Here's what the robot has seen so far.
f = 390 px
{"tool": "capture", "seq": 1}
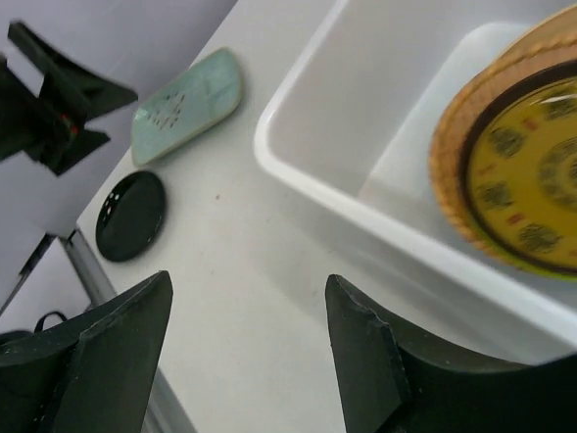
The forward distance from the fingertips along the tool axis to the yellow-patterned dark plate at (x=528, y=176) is 12.0 cm.
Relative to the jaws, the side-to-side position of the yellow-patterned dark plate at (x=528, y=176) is 18.8 cm right.
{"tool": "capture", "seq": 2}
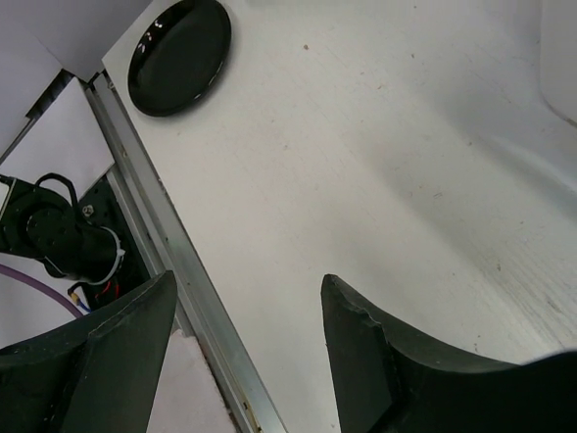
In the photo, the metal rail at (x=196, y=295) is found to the left of the gripper.
